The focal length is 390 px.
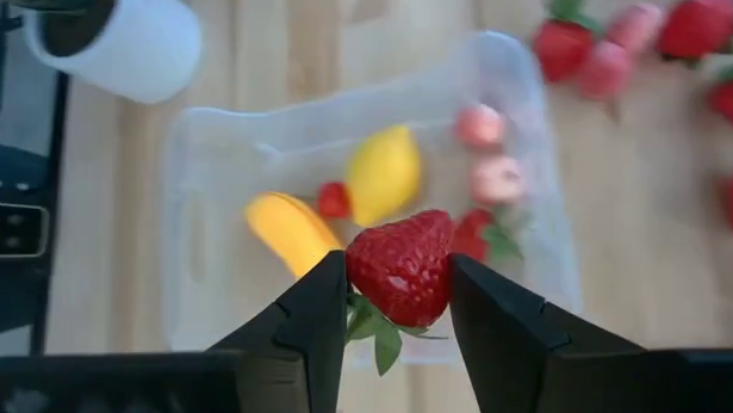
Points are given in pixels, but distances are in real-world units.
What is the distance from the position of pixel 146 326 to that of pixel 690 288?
0.363m

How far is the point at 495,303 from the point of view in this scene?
3.11 inches

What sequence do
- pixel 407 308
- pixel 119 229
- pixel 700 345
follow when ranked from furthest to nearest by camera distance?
pixel 119 229, pixel 700 345, pixel 407 308

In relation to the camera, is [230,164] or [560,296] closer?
[560,296]

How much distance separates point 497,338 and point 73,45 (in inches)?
12.81

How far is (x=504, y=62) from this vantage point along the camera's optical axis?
244 millimetres

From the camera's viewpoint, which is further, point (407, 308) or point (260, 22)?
point (260, 22)

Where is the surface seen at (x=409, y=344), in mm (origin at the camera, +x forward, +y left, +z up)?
(241, -27, -85)

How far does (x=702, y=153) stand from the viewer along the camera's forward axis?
20.6cm

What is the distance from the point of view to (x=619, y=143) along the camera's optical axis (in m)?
0.219

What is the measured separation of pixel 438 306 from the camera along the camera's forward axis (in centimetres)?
9.8

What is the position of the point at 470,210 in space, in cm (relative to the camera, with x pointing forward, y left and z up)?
(24.0, -6.4, -0.3)

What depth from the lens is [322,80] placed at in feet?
0.929

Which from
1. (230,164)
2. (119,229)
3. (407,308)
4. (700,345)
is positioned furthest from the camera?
(119,229)

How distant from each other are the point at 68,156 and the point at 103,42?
153mm

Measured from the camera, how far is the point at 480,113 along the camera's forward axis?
21.9 centimetres

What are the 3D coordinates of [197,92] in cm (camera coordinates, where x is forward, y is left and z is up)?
(31.8, 13.9, 9.4)

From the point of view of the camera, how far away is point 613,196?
0.711ft

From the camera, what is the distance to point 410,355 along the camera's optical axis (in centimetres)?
24.0

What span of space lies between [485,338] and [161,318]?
0.959ft

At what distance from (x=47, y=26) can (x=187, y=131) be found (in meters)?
0.113

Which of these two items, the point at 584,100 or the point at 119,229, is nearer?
the point at 584,100

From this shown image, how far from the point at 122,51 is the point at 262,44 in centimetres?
9.8
